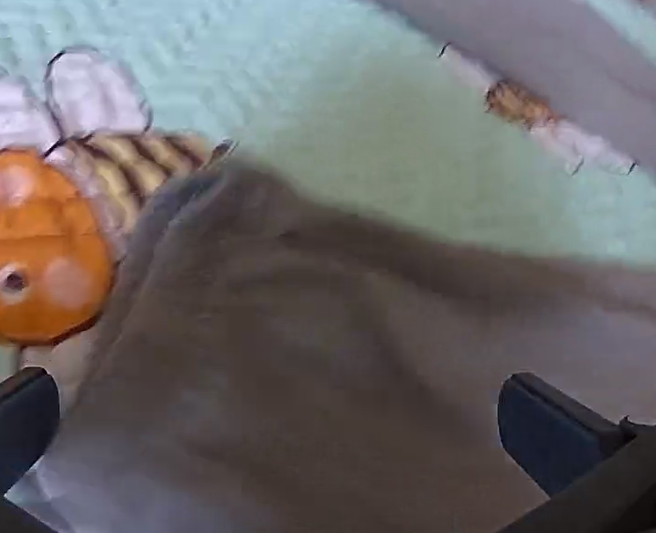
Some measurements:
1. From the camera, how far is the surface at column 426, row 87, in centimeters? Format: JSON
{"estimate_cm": 36.4}
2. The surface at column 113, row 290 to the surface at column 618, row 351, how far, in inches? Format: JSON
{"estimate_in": 7.8}
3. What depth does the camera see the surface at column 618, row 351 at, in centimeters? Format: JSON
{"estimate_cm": 26.2}
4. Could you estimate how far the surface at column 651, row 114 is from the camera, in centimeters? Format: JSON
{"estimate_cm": 44.8}
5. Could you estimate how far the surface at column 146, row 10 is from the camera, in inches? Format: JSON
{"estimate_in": 11.9}
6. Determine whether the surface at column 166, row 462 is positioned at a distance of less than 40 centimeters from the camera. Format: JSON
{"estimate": true}
